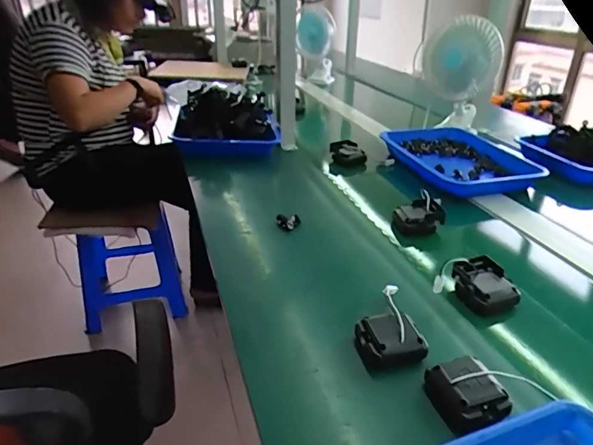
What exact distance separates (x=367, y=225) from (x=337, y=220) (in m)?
0.057

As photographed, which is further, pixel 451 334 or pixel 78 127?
pixel 78 127

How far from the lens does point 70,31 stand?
4.632ft

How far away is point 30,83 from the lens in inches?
59.17

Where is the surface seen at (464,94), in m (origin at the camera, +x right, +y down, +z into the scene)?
(0.476, -0.362, 1.195)

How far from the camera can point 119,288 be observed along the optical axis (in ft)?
5.599

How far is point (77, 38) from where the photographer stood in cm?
145.1

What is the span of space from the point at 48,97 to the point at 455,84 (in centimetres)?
125.0

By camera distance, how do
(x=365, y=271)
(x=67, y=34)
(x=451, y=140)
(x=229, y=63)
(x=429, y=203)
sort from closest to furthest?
(x=365, y=271) → (x=429, y=203) → (x=451, y=140) → (x=67, y=34) → (x=229, y=63)

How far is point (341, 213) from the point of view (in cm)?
83.1

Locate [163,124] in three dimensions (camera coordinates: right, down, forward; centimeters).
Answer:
(-57.3, -42.3, 191.8)

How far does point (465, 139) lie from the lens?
112.9 centimetres

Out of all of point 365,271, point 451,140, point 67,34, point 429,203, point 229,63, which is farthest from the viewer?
point 229,63

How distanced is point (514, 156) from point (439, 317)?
0.631 metres

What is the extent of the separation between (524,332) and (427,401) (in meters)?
0.227

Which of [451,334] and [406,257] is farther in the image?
[406,257]

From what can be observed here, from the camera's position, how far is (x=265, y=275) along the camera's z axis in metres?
0.643

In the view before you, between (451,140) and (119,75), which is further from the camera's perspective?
(119,75)

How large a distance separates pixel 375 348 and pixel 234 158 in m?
0.698

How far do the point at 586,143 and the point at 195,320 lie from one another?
1368 mm

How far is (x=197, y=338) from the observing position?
1.551m

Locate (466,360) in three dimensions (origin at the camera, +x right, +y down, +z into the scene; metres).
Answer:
(0.184, 0.149, 0.458)

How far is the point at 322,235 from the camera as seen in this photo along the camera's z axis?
2.508 feet
